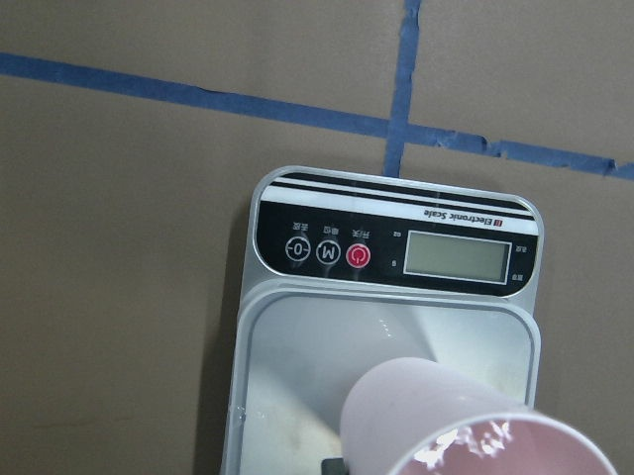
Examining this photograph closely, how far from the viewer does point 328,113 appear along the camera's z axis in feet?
0.776

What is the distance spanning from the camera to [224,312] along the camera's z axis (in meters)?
0.236

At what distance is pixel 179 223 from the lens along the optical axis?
0.230 metres

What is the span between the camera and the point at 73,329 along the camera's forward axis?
22.7 centimetres

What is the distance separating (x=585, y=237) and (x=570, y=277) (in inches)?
0.95

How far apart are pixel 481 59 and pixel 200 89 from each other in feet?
0.485

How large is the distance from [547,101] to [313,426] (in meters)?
0.209

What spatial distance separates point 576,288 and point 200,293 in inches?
8.19

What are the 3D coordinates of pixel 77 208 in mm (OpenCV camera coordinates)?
(-116, -15, 223)

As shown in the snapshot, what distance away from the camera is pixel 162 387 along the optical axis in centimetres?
23.4

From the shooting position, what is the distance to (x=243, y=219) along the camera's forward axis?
0.234m

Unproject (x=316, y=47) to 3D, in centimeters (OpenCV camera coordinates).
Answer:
(-0.1, -9.7, 23.3)

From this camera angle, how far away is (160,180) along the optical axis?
0.746 ft

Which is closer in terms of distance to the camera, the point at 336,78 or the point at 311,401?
the point at 311,401

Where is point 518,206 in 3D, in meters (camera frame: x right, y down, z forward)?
(0.101, -0.017, 0.231)

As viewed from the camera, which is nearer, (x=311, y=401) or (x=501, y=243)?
(x=311, y=401)

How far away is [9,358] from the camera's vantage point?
224 millimetres

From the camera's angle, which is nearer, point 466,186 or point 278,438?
point 278,438

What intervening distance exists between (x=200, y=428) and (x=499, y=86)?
0.240m

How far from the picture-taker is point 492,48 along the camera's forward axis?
245 mm

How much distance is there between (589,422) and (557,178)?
0.144 metres
